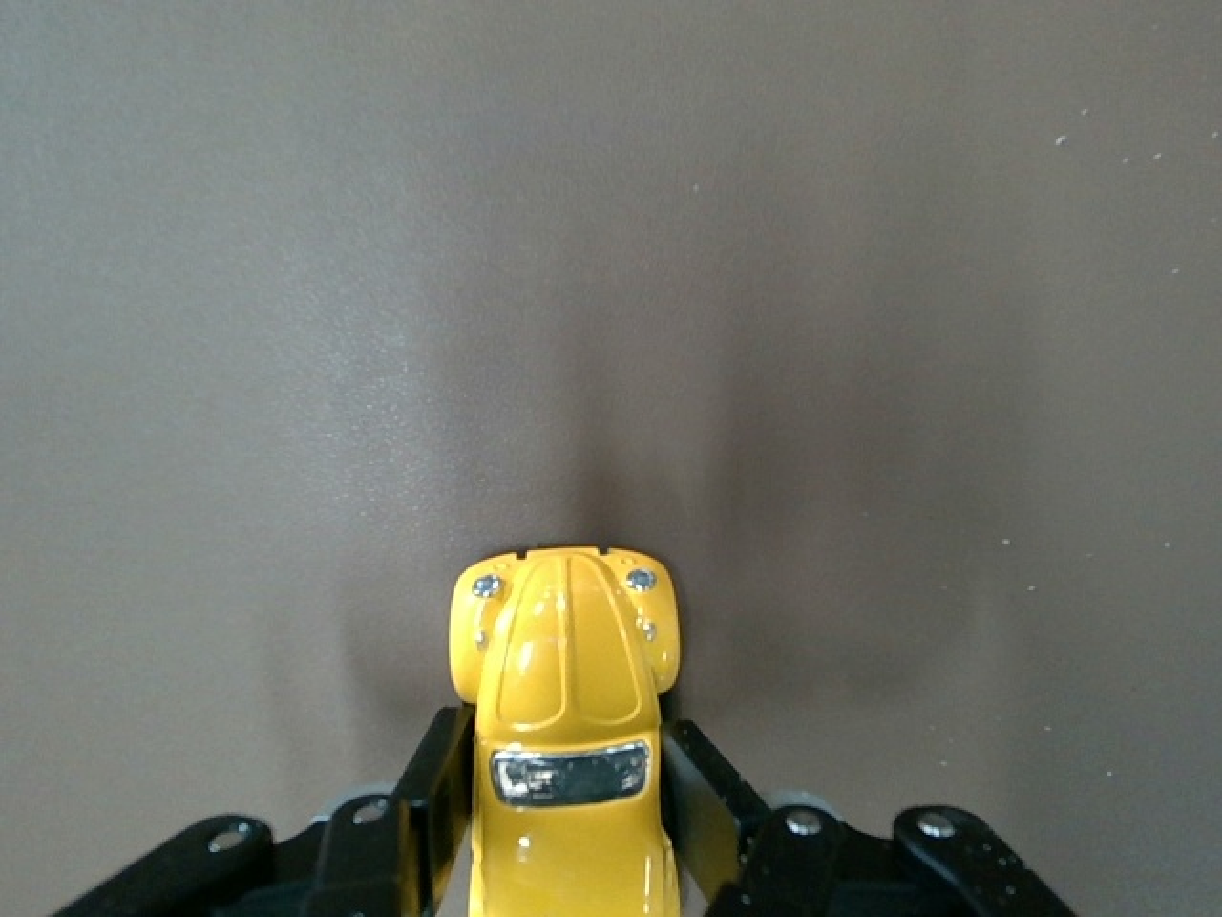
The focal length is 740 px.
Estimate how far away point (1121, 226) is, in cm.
16.8
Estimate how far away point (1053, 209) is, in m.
0.166
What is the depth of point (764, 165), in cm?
16.1
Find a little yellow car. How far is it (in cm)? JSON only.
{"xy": [564, 736], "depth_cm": 13.2}
